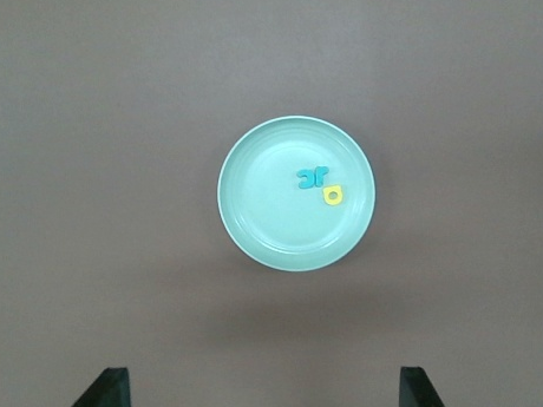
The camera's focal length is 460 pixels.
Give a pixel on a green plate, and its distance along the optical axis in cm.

(x=267, y=241), 60cm

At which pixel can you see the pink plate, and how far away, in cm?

I can't tell, because I don't see any pink plate.

